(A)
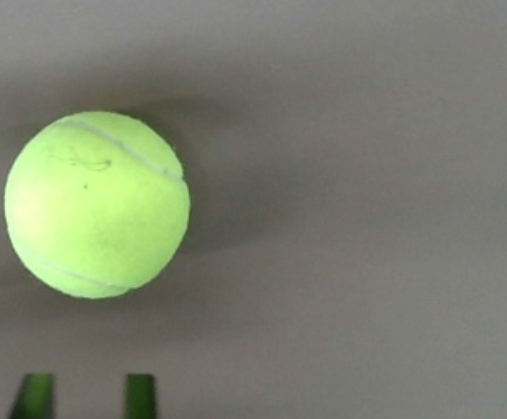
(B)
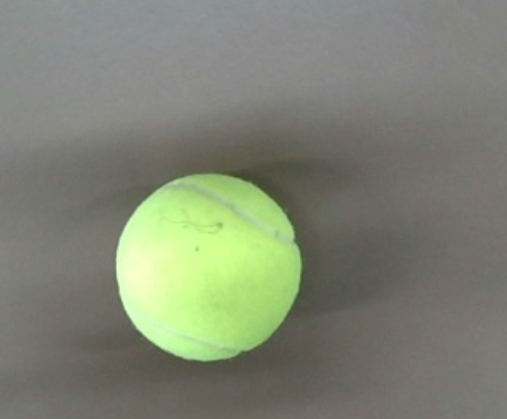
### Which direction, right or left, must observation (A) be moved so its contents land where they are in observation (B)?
Right

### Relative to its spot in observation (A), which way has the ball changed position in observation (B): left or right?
Right

